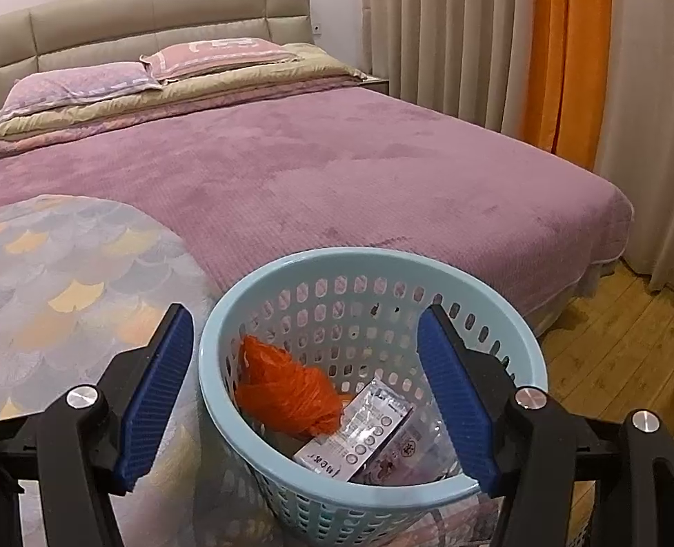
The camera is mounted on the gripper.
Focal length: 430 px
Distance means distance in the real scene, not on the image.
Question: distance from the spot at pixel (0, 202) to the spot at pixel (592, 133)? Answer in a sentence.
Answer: The direct distance between the spot at pixel (0, 202) and the spot at pixel (592, 133) works out to 2.18 m.

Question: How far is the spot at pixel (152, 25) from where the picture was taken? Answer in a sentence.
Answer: From the lens, the spot at pixel (152, 25) is about 1.82 m away.

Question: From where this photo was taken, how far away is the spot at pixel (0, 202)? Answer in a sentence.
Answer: The spot at pixel (0, 202) appears at a camera distance of 0.93 m.

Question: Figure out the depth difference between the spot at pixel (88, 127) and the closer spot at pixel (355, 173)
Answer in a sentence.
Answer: With the spot at pixel (355, 173) set to zero depth, the spot at pixel (88, 127) sits at 0.39 m.

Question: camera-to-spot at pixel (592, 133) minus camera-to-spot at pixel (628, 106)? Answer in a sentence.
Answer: The depth gap between the spot at pixel (628, 106) and the farther spot at pixel (592, 133) is 0.22 m.

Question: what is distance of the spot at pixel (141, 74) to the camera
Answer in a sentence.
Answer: The distance between the lens and the spot at pixel (141, 74) is 1.49 m.

